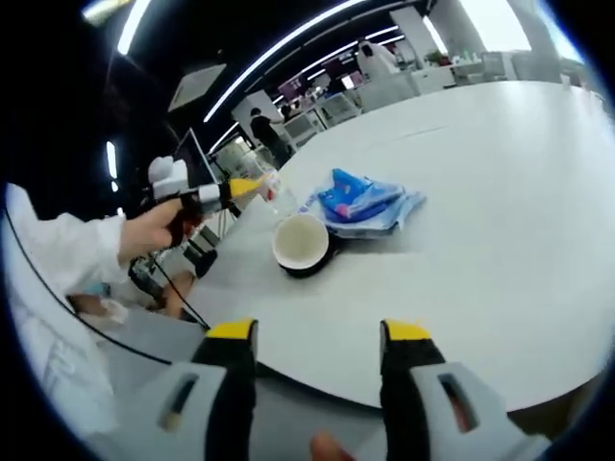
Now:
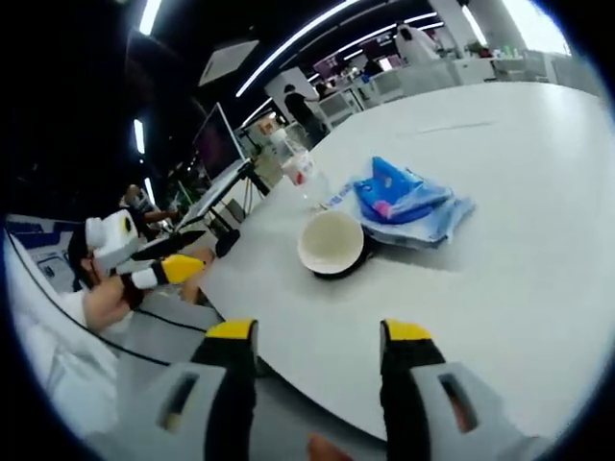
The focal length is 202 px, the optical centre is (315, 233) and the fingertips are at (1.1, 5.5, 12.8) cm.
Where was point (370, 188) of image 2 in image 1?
[332, 196]
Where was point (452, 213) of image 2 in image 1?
[402, 205]
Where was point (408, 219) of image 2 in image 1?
[367, 216]
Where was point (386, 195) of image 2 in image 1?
[346, 200]
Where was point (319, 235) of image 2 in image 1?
[290, 237]
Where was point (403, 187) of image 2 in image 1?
[360, 191]
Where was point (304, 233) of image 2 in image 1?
[277, 237]
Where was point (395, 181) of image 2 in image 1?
[353, 187]
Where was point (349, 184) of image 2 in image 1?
[313, 195]
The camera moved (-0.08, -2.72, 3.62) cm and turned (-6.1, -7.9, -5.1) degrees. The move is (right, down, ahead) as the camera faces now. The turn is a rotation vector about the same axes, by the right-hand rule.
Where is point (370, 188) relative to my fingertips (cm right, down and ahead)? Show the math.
Match in image 1: (332, 196)
Lens distortion: too large to triangulate
Estimated depth ≈ 30.7 cm
Right of the camera ≈ 8.7 cm
Down from the camera ≈ -7.1 cm
Offset = (right, down, depth) − fingertips = (8.7, -7.1, 30.7) − (1.1, 5.5, 12.8) = (7.6, -12.6, 17.9) cm
Between the fingers? no
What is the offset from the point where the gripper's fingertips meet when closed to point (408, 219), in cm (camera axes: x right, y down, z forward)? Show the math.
Match in image 1: (367, 216)
Lens distortion: small
Without the rotation = (367, 216) rotated by (6.1, 7.9, 5.1) degrees = (401, 199)
Parallax in y = 199 − 219 = -20 px
Pixels from centre = 199 − 233 = -34 px
Depth = (focal length × move down − pixels from centre × move ahead) ÷ parallax = (202 × (-2.72) − (-34) × 3.62) ÷ (-20) = (-549.44 − (-123.08)) ÷ (-20) = -426.36 ÷ (-20) = 21.3 cm
Right of the camera ≈ 10.6 cm
Down from the camera ≈ -1.6 cm
Offset = (right, down, depth) − fingertips = (10.6, -1.6, 21.3) − (1.1, 5.5, 12.8) = (9.5, -7.1, 8.5) cm
Between the fingers? no
